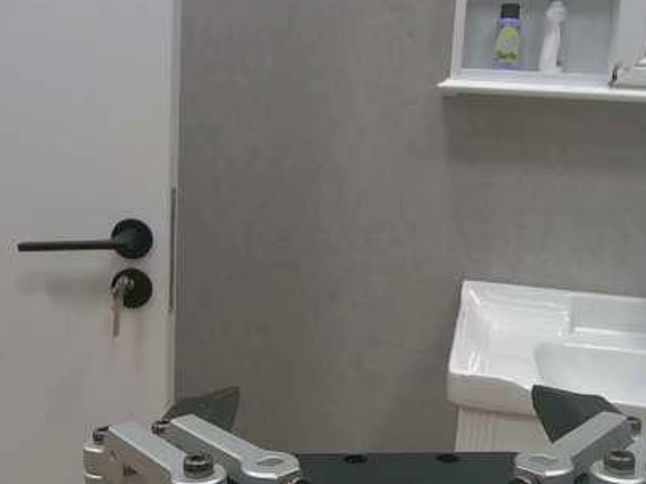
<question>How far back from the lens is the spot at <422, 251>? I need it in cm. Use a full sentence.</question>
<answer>The z-distance from the camera to the spot at <422, 251> is 28.4 cm.</answer>
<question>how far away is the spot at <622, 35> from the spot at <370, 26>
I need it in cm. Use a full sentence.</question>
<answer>The spot at <622, 35> lies at a distance from the spot at <370, 26> of about 10.3 cm.</answer>
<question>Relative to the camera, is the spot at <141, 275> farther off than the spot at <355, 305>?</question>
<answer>No</answer>
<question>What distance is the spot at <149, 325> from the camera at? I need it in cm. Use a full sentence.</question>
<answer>Relative to the camera, the spot at <149, 325> sits at a depth of 21.9 cm.</answer>
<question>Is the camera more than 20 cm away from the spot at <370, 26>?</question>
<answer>Yes</answer>
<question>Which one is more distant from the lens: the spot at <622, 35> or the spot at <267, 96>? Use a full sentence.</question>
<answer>Of the pair the spot at <622, 35> and the spot at <267, 96>, the one farther out is the spot at <267, 96>.</answer>
